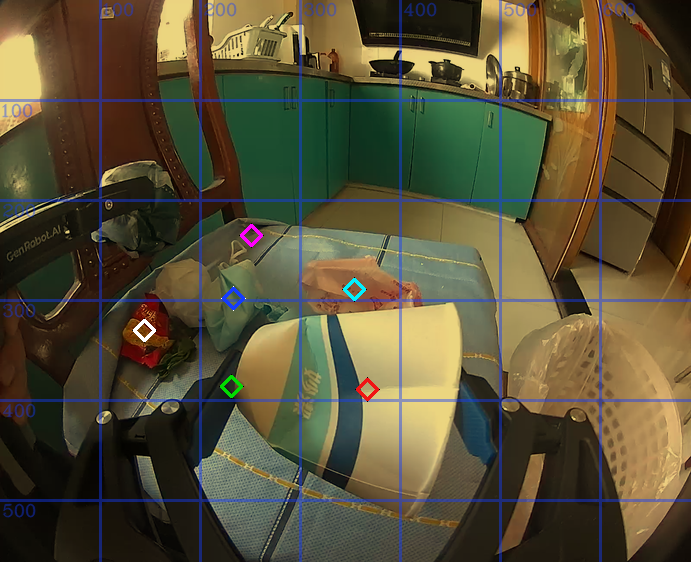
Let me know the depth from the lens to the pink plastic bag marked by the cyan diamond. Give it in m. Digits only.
0.240
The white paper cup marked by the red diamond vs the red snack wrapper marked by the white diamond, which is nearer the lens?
white paper cup
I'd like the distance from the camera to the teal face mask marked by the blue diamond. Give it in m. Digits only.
0.229
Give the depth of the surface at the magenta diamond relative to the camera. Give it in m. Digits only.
0.424
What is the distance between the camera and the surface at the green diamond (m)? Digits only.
0.094
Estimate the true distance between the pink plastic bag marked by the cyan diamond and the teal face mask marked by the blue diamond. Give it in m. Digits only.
0.112
